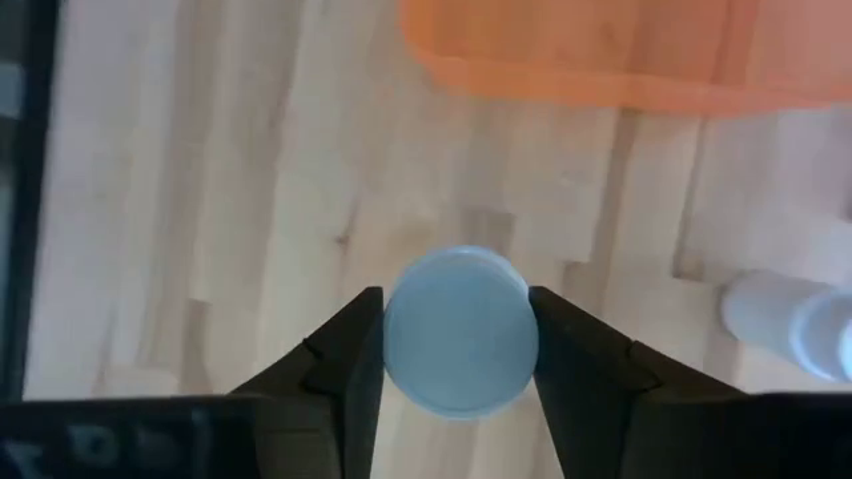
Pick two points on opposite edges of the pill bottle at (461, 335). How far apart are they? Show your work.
Actual size: about 3.8 cm
Edges: (461, 245), (461, 419)
Size in the image = 419 - 245 = 174 px
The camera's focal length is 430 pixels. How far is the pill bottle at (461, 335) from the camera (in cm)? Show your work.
Depth = focal length * actual size / size in the image = 430 * 3.8 / 174 = 9.4 cm
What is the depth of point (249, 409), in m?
0.035
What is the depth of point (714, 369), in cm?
23.1
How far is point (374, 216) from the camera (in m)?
0.238
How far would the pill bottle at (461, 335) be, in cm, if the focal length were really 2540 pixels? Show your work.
Depth = focal length * actual size / size in the image = 2540 * 3.8 / 174 = 55.5 cm
